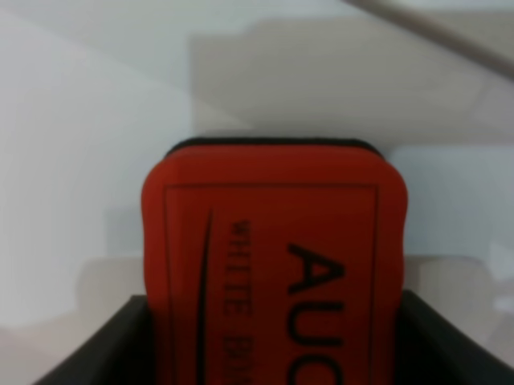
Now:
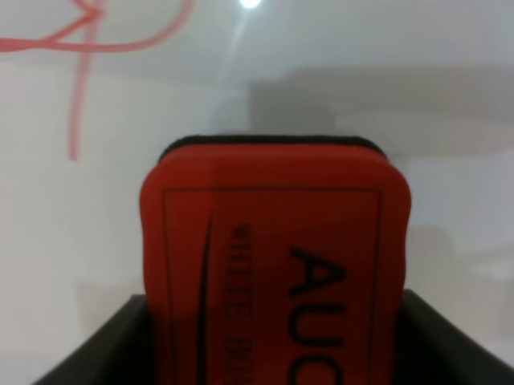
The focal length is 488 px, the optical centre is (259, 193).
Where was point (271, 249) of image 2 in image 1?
moved
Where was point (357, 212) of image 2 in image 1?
moved
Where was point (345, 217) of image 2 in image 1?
moved
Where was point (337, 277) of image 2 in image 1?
moved
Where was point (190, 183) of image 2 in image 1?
moved
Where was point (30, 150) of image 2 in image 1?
out of view
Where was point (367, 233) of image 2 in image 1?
moved
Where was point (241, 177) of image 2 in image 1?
moved
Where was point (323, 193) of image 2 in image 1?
moved
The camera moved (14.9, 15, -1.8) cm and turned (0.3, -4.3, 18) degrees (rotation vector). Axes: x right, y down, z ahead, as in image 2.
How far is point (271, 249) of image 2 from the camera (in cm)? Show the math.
Same point in image 1: it moved, so can't triangulate
Estimated depth: about 11.8 cm
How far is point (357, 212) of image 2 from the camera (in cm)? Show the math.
Same point in image 1: it moved, so can't triangulate
Estimated depth: about 11.5 cm
